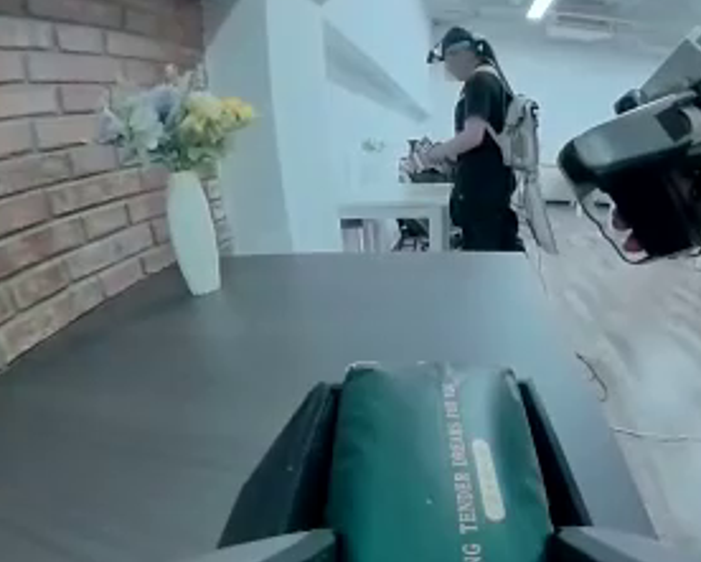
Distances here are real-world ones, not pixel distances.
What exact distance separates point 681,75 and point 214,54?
1085 millimetres

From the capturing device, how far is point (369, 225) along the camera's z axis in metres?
1.940

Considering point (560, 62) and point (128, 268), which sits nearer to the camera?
point (128, 268)

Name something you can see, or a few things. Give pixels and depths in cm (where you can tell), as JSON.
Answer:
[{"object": "packet", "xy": [430, 525], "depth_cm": 8.2}, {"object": "person", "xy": [473, 153]}]

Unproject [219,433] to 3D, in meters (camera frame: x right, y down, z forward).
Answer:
(-0.119, 0.129, 0.320)

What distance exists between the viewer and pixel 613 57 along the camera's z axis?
3983 mm

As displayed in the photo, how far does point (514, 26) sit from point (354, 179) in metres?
4.073

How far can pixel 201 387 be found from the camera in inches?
15.47

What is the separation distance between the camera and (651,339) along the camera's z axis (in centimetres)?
176.8

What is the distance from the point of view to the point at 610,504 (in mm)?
185

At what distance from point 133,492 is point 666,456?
1576 mm

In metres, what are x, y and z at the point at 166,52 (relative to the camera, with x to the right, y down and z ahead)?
(-0.442, -0.540, 0.855)

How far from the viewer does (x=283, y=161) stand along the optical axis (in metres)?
1.046

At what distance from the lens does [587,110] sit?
166.40 inches

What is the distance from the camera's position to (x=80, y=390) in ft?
1.363

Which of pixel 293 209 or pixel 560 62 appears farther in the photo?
pixel 560 62

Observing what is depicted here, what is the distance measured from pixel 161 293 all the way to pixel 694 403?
199.9 centimetres

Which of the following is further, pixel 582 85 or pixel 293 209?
pixel 582 85
